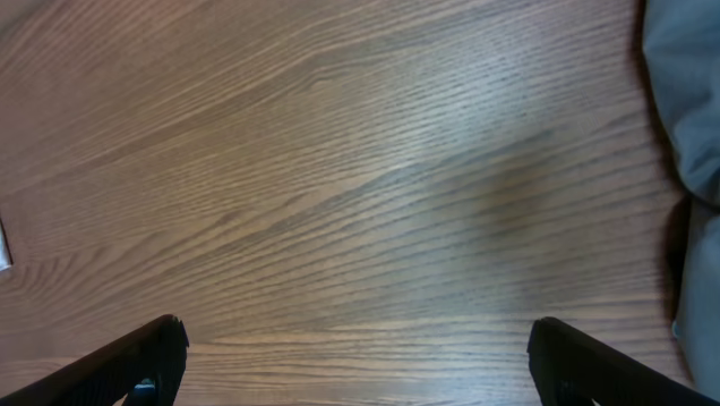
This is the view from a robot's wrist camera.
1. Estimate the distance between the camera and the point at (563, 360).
8.0 cm.
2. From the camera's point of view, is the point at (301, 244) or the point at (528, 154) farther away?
The point at (301, 244).
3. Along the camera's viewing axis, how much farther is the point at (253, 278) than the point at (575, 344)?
26.4 cm.
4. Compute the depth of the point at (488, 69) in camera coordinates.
24.7 cm.
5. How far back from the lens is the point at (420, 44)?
25.8 cm.
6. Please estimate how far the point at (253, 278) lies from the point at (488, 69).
26.2 cm.
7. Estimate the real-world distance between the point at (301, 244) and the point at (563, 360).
25.5 cm.
